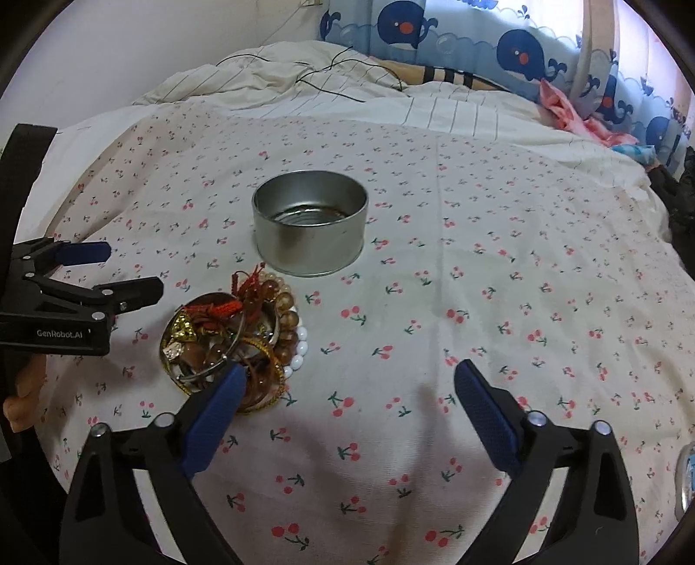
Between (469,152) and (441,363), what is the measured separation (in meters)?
0.391

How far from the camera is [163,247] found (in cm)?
24.5

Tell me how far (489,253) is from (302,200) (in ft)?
0.622

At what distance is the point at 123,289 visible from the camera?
0.110m

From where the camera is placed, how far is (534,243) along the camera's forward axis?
0.230m

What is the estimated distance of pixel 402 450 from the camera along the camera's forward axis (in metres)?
0.117

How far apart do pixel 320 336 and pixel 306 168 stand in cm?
25.3

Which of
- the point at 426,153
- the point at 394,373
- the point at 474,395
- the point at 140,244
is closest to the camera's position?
the point at 474,395

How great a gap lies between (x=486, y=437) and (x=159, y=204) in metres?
0.414

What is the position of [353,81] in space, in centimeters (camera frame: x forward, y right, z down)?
(67.1, 1.5, -68.2)

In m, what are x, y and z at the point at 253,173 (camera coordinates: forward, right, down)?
(0.325, -0.131, -0.162)

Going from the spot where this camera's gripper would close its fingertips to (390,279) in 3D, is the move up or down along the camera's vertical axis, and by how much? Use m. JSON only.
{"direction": "up", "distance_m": 0.046}

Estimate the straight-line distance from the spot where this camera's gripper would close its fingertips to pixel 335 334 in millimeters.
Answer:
56

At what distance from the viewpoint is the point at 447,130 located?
506mm

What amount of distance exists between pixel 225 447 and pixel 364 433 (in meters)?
0.078

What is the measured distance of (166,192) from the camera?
299 millimetres

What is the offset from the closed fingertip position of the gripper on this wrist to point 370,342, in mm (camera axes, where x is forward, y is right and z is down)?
(48, 13, -3)

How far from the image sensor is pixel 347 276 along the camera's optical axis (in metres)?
0.211

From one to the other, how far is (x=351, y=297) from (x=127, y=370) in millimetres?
177

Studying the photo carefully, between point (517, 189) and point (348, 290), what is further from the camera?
point (517, 189)

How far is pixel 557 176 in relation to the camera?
34.7 cm

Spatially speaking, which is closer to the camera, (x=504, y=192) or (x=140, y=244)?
(x=140, y=244)

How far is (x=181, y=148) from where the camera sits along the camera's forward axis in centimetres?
40.4

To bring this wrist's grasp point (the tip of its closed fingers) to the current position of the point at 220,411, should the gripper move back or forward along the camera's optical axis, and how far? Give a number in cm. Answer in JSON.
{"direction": "back", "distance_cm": 4.7}

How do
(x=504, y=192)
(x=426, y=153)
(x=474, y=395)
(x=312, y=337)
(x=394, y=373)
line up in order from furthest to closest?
(x=426, y=153), (x=504, y=192), (x=312, y=337), (x=394, y=373), (x=474, y=395)

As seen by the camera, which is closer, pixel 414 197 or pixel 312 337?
pixel 312 337

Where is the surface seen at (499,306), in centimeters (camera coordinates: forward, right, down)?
(19.1, 12.1, 1.2)
